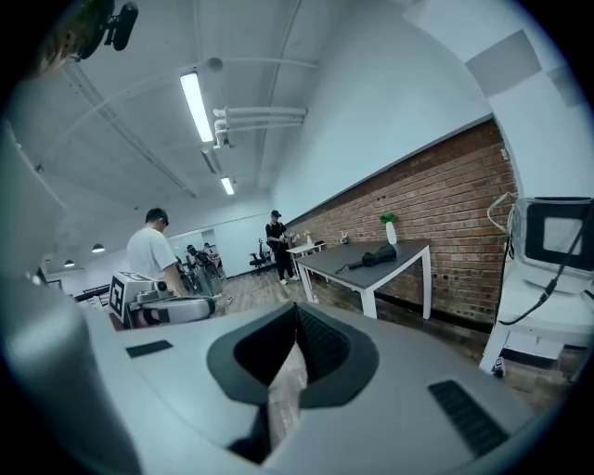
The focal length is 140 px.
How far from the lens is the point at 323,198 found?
2060 mm

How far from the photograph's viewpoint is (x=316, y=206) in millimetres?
2351

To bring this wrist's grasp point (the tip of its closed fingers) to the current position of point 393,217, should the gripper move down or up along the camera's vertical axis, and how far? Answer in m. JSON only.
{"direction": "up", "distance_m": 0.194}

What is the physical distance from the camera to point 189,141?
2.16 m

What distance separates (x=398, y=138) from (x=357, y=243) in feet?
4.03

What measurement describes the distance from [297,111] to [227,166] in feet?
6.65

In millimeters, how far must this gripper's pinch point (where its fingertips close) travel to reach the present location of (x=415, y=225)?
1371

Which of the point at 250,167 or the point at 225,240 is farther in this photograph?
the point at 225,240

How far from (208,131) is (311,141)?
1598mm

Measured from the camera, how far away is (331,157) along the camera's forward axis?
1611mm

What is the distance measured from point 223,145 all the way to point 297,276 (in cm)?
315.4

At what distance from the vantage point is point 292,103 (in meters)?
1.83

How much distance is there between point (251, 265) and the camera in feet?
16.11

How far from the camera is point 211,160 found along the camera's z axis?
7.502ft

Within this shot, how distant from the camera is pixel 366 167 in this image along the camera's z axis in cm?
119.5

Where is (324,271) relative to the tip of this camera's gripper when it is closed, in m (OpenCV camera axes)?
(0.222, 0.245, 0.940)

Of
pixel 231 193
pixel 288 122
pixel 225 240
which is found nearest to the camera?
pixel 288 122

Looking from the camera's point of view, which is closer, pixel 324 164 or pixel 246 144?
pixel 324 164

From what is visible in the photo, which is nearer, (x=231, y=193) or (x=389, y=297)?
(x=389, y=297)

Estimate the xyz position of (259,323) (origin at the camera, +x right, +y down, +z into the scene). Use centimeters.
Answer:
(-2.3, 5.7, 7.8)

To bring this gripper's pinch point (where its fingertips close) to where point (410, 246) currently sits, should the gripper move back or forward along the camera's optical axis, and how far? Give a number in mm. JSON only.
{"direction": "forward", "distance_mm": 818}

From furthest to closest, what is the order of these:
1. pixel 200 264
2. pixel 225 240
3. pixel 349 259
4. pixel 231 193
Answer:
pixel 225 240
pixel 231 193
pixel 200 264
pixel 349 259

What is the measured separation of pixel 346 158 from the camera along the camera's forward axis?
1.39 meters

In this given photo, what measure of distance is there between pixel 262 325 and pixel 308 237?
3.09m

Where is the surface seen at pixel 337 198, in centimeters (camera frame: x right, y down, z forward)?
(59.4, -50.6, 195.6)

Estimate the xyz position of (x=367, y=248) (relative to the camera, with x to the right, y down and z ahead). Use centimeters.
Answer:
(71.0, 15.5, 131.5)

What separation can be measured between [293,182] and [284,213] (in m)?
1.40
